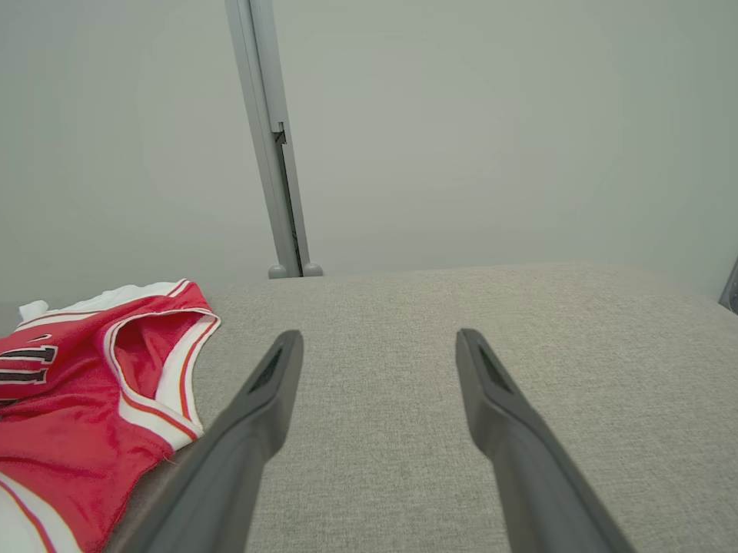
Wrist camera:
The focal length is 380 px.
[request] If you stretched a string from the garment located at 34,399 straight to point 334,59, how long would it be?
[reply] About 606 mm.
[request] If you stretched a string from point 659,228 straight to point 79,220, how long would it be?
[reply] About 1154 mm.
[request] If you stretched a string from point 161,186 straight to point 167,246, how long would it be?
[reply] About 118 mm.
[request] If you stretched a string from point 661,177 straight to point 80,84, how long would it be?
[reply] About 1048 mm.
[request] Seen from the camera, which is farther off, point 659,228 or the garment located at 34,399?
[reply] Point 659,228.
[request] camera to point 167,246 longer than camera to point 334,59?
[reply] Yes.
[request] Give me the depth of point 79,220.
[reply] About 732 mm.
